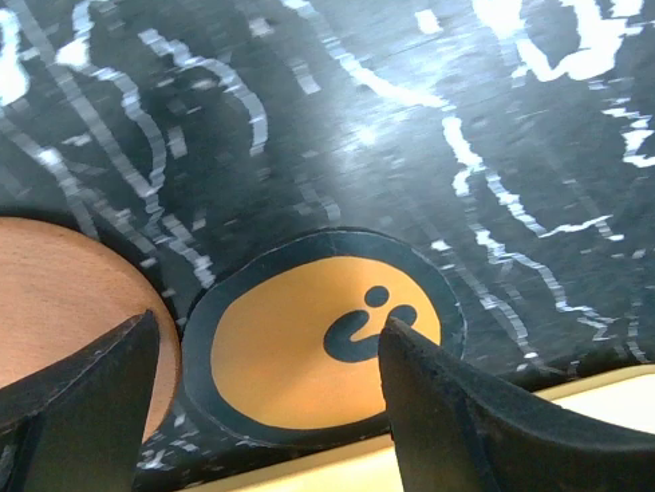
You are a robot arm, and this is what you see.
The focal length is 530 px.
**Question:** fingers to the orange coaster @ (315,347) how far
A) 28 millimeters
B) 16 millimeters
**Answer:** A

